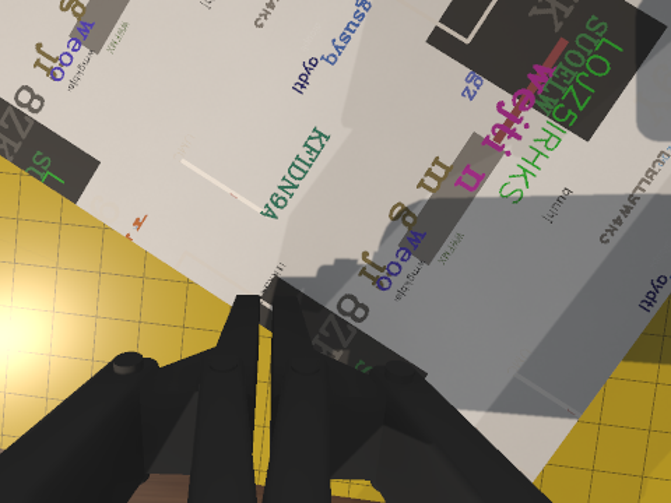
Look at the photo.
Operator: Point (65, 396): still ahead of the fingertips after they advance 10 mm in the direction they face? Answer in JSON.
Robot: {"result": true}
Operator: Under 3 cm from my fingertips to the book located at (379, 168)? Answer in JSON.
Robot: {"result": false}
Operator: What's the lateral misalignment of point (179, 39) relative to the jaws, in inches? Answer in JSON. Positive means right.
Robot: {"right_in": -0.9}
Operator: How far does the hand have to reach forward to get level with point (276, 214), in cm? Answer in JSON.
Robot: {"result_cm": 1.5}
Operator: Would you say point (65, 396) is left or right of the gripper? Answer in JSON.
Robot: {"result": "left"}
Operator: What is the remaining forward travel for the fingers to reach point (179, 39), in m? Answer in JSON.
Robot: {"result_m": 0.029}
